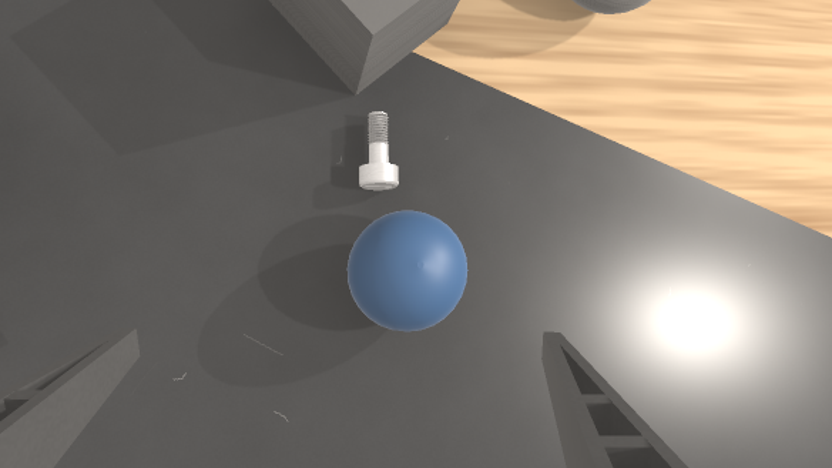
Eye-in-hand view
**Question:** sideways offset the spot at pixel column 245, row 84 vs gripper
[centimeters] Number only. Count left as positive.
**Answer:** +6.0

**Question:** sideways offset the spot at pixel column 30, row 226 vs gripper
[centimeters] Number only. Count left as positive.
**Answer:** +12.3

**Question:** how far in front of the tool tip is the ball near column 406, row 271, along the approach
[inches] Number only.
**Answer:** 3.0

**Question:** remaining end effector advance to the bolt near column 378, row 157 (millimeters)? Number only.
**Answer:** 122

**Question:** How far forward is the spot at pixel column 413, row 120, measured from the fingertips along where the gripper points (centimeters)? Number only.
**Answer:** 14.5

